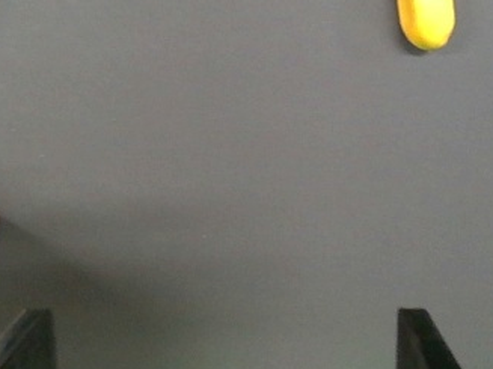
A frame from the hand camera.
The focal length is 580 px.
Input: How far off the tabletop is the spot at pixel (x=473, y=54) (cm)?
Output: Its height is 0.0 centimeters.
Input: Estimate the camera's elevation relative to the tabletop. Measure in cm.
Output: It's 56.2 centimeters up.
